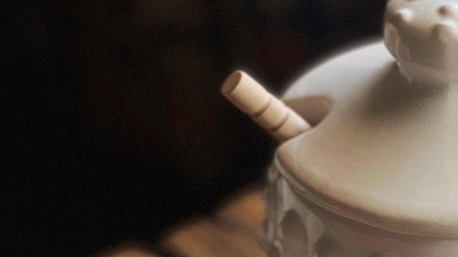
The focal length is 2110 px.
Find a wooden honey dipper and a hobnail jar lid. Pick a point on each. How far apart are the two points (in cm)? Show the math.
Wooden honey dipper: at (263, 106), depth: about 51.8 cm
Hobnail jar lid: at (457, 120), depth: about 51.8 cm
Offset in the image plane: about 4.8 cm
Depth offset = 51.8 - 51.8 = 0.0 cm
Distance = sqrt(offset in the image plane^2 + depth offset^2) = sqrt(4.8^2 + 0.0^2) = 4.8 cm
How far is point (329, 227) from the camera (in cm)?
51.8
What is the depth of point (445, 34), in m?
0.510
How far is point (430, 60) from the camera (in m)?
0.514
